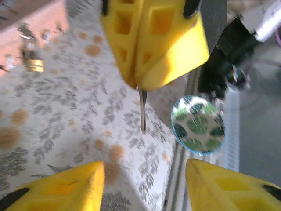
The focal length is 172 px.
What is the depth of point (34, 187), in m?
0.065
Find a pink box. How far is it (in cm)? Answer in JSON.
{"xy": [26, 13], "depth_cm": 32.9}
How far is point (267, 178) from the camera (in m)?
0.384
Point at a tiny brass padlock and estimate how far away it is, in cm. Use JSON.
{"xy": [33, 64], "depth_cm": 35.8}
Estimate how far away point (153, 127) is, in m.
0.378
